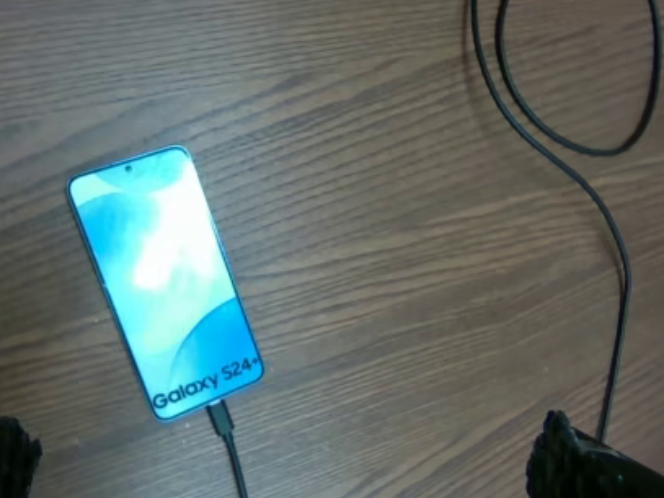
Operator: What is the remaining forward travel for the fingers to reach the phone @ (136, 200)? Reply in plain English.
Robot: The remaining forward travel before the fingers are even with the phone @ (136, 200) is 229mm.
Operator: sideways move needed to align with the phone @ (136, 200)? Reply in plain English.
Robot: Lining my fingers up with the phone @ (136, 200) takes a sideways move of 91mm left.
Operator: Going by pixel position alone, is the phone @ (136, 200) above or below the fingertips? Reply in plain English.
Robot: The phone @ (136, 200) appears above the fingertips in the photo.
